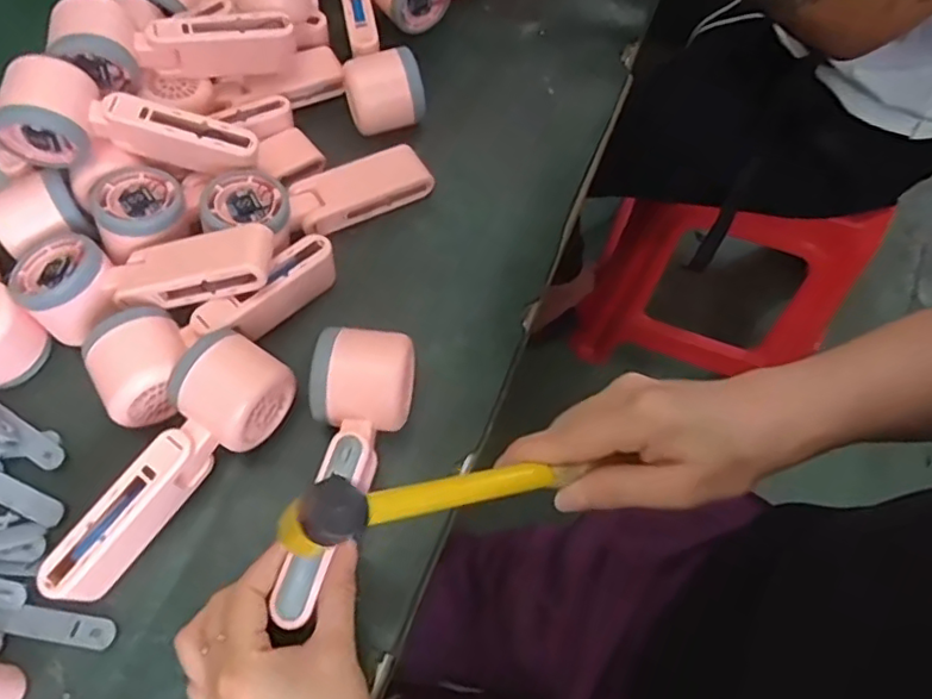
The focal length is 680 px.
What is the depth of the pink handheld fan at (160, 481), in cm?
39.8
